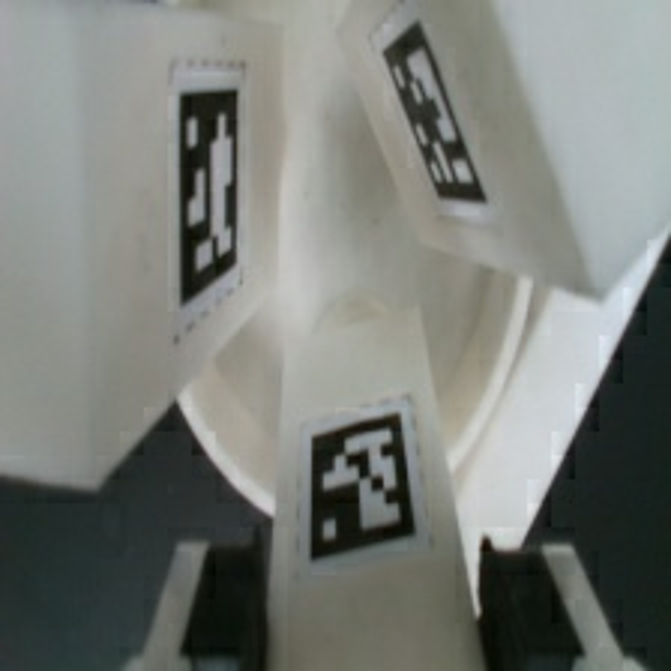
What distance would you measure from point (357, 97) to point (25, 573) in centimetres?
15.2

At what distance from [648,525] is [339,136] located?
135mm

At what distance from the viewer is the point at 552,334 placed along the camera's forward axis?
0.409 ft

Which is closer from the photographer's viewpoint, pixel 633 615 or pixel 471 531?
pixel 471 531

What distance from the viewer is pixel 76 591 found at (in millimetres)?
173

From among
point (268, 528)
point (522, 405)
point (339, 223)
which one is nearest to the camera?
point (522, 405)

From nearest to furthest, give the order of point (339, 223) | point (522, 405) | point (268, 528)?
point (522, 405) → point (339, 223) → point (268, 528)

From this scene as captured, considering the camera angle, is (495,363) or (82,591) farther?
(82,591)

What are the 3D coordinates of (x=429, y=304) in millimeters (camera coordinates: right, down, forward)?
(29, -5, 153)

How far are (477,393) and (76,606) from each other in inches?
5.86

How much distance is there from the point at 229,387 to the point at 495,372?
0.085 meters

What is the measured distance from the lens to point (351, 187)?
146 millimetres

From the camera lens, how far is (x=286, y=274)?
151 mm

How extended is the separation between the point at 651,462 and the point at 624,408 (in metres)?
0.017

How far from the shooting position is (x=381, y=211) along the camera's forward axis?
0.148m

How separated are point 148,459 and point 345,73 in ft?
0.326

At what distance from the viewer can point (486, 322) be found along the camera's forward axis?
0.489ft

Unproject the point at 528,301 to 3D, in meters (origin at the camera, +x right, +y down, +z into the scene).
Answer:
(0.054, -0.005, 0.135)

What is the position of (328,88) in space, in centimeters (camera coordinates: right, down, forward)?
(-0.4, -4.0, 14.0)

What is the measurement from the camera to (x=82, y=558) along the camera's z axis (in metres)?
0.170

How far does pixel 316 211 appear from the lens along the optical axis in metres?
0.148

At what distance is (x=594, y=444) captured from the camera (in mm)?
165

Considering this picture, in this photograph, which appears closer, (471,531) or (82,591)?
(471,531)
